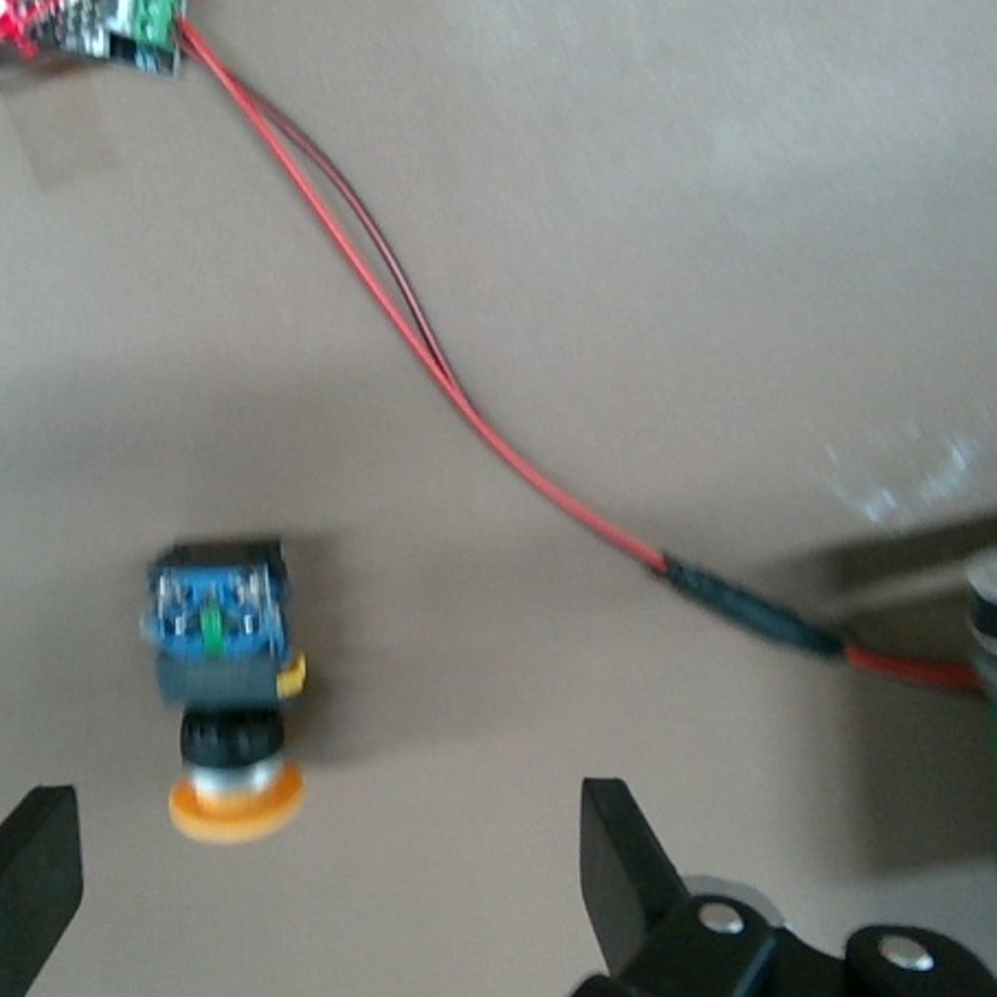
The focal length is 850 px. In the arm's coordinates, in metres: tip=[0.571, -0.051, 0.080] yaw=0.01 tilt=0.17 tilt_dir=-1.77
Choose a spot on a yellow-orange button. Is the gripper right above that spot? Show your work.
Yellow-orange button: pixel (225, 692)
Going straight down, the gripper lands at: (365, 611)
Error right in the image ≈ -0.036 m
Error up in the image ≈ -0.012 m
Image right, in the arm's axes = (cos(yaw), sin(yaw)) = (cos(0.01), sin(0.01)) = (1.000, 0.010)
Image up, in the arm's axes = (-sin(yaw), cos(yaw)) = (-0.010, 1.000)
Move = error right × image right + error up × image up = -0.036 × (1.000, 0.010) + (-0.012) × (-0.010, 1.000) = (-0.036, -0.012) m
Target = tip + move = (0.571, -0.051) + (-0.036, -0.012) = (0.535, -0.063) m
Distance to move = √((-0.036)² + (-0.012)²) = 0.038 m
Lined up (within 0.02 m)? 0.038 ≥ 0.02, so no
